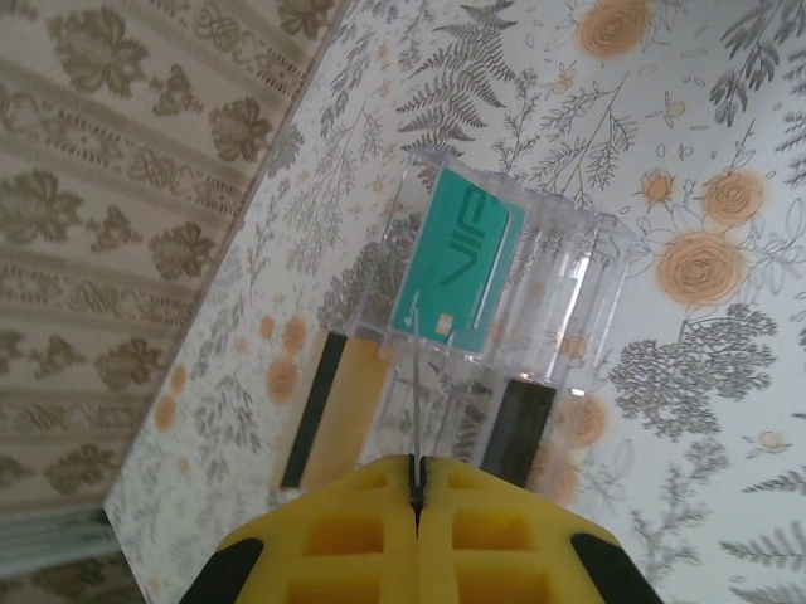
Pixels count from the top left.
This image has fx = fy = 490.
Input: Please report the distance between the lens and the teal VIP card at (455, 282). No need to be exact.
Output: about 0.26 m
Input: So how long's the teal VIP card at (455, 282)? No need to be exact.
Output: about 0.08 m
